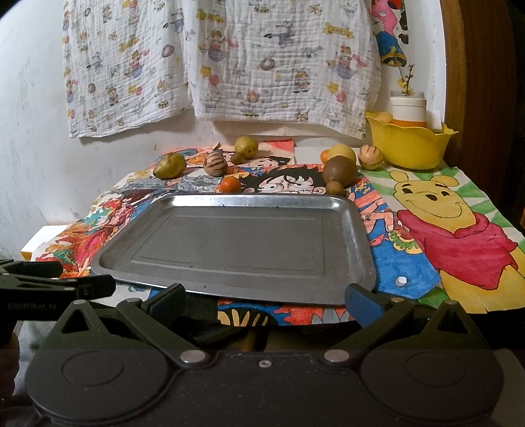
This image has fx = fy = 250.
If you covered the right half of this photo with your hand, would most of the white jar still be visible?
Answer: no
Would the white jar have to move leftward in the picture to reach its centre?
Answer: yes
Which direction of camera yaw, right or left, would bring the yellow bowl near 414,147 closer to the middle of the image?
Answer: right
